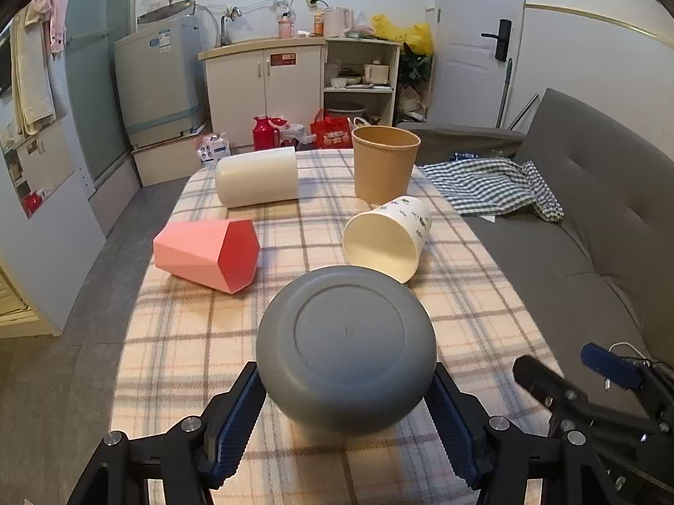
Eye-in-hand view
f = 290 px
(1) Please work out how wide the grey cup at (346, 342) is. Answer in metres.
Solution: 0.07 metres
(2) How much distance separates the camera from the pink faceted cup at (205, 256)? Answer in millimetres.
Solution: 211 millimetres
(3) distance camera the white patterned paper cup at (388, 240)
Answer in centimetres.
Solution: 24 centimetres
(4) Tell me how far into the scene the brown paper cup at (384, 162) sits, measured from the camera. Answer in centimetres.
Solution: 32 centimetres
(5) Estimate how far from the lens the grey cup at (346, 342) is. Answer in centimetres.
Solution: 10 centimetres
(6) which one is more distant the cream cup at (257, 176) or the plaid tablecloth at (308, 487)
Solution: the cream cup
